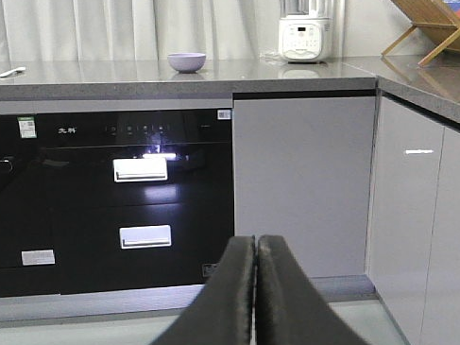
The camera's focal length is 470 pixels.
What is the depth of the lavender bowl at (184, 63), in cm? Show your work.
Real size ≈ 11.7 cm
Edges: (168, 63), (204, 63)
Apparent size = 204 − 168 = 36 px
Depth = focal length × real size / apparent size = 470 × 11.7 / 36 = 152.8 cm
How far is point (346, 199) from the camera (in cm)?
159.3
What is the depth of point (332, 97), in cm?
147.5
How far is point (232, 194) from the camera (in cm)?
155.2
